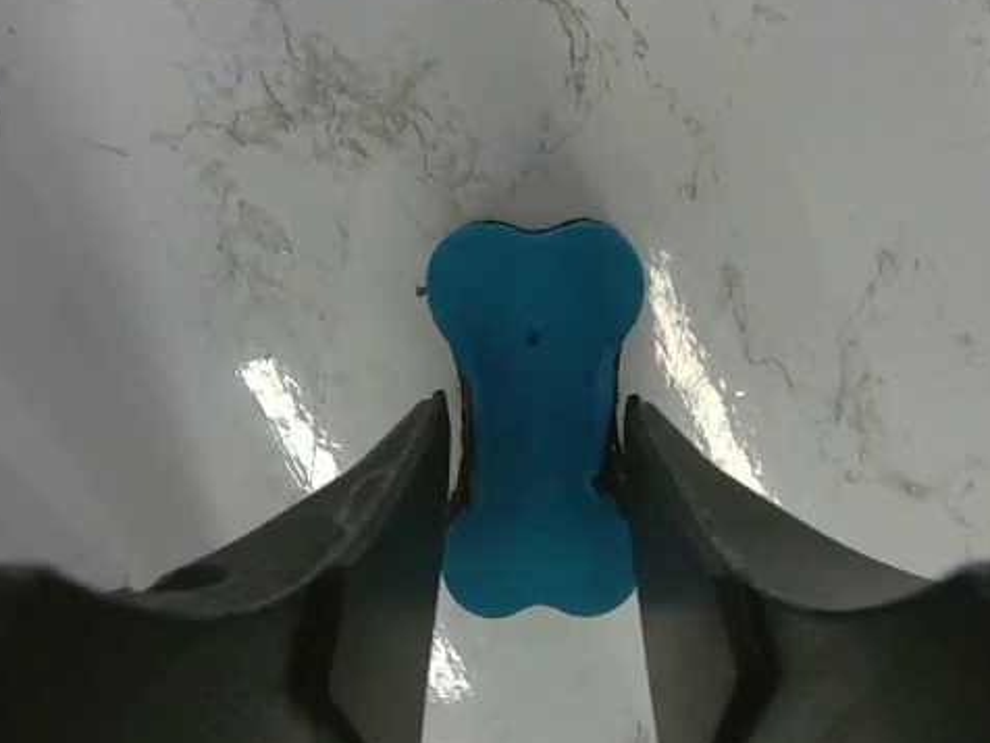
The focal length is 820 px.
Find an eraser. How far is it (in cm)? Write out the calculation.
Pixel: (535, 315)
Edges: (532, 232), (532, 606)
Size in pixels = 606 - 232 = 374 px
Physical size ≈ 6.8 cm
Distance = focal length × physical size / size in pixels = 820 × 6.8 / 374 = 14.9 cm
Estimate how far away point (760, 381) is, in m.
0.16
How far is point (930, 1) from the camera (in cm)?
15.1
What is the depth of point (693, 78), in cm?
15.3
